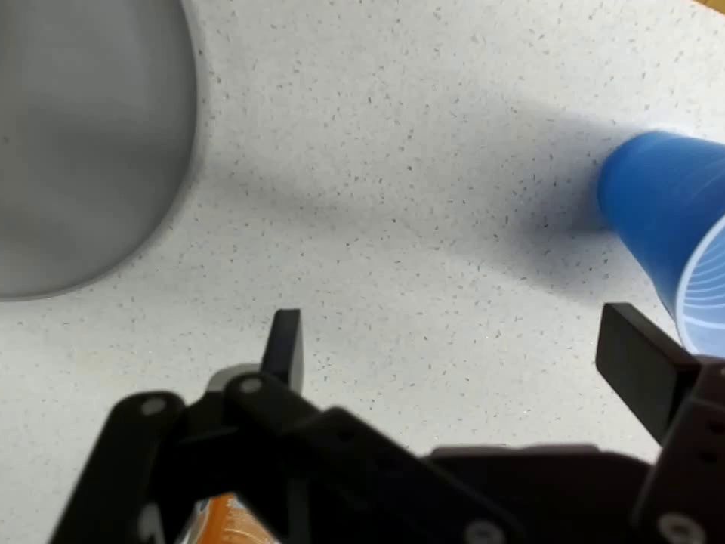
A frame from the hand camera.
the blue cup at (x=658, y=196) camera range: 9.6 in
depth at the spot at pixel (x=530, y=119): 11.7 in
the spot at pixel (x=379, y=302) depth (from camera): 13.6 in
distance from camera to the spot at pixel (x=13, y=337): 13.9 in
the spot at pixel (x=340, y=153) depth estimate: 11.9 in
farther object (the spot at pixel (x=42, y=412) | the spot at pixel (x=593, y=152)): the spot at pixel (x=42, y=412)
the spot at pixel (x=486, y=239) depth from viewpoint: 12.9 in
